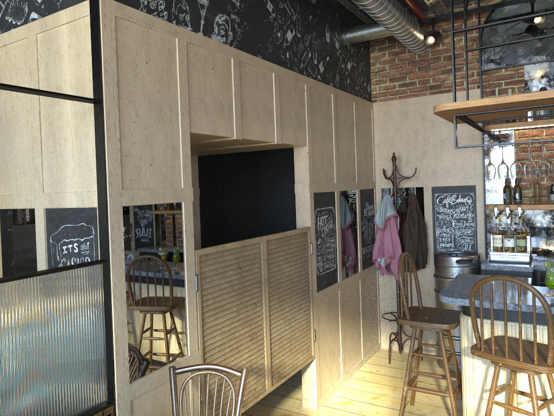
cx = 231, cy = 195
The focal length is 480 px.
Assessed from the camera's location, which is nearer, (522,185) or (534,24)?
(534,24)

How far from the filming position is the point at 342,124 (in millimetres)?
4189

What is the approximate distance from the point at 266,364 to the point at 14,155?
193 cm

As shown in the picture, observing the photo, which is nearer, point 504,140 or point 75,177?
point 75,177

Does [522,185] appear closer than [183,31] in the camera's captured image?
No

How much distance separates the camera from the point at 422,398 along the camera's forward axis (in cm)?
374

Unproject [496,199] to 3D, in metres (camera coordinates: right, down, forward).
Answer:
(2.39, 0.04, 4.30)

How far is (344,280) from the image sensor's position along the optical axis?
414 cm

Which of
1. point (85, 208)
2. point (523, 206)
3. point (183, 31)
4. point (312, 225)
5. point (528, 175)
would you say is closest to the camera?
point (85, 208)

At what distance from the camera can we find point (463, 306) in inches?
121

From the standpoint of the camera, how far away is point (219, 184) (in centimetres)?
524

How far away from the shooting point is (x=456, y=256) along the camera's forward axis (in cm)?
416

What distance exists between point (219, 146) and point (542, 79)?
2.91 metres

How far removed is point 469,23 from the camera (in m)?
4.38

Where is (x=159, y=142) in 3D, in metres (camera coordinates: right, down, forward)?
(-0.34, -0.25, 2.26)

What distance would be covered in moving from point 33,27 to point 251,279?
1808 millimetres

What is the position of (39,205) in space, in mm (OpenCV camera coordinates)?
(-909, 47, 2257)

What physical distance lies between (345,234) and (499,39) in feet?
7.26

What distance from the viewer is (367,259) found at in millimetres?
4665

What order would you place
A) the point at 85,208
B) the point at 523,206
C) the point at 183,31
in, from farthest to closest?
the point at 523,206
the point at 183,31
the point at 85,208

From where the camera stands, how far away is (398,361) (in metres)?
4.55

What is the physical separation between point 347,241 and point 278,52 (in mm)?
1816

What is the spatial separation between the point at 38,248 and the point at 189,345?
877mm
